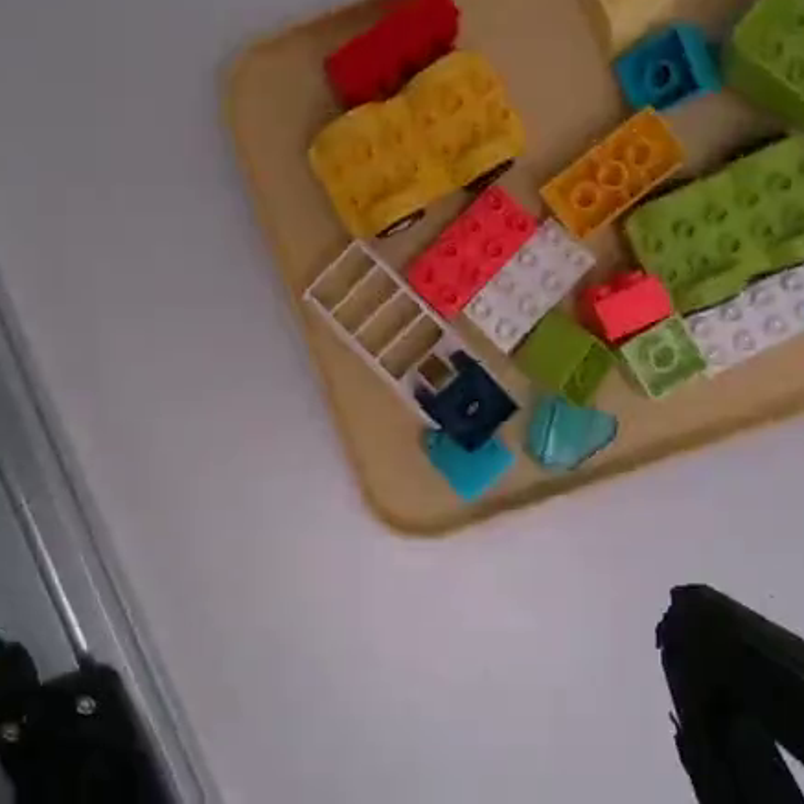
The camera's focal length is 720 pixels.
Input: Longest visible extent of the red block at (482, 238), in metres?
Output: It comes to about 0.064 metres.
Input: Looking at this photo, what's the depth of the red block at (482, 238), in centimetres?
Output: Estimated at 35.2 centimetres.
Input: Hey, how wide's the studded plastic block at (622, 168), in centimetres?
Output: Probably around 3.2 centimetres.
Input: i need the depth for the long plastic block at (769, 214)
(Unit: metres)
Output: It's roughly 0.333 metres from the lens.
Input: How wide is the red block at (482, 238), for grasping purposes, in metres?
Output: roughly 0.032 metres
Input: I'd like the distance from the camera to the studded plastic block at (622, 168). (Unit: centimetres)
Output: The studded plastic block at (622, 168) sits about 33.4 centimetres away.
